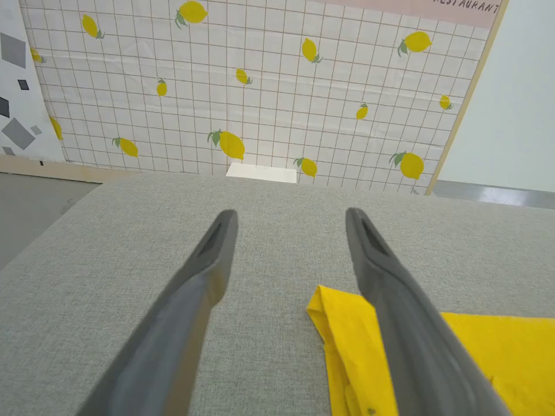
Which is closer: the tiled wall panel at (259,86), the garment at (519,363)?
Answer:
The garment
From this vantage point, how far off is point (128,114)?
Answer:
86.7 cm
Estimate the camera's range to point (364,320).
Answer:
21.2 cm
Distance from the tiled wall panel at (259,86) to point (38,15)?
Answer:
62.1 cm
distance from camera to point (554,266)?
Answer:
29.9 cm
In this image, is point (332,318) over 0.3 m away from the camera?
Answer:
Nope
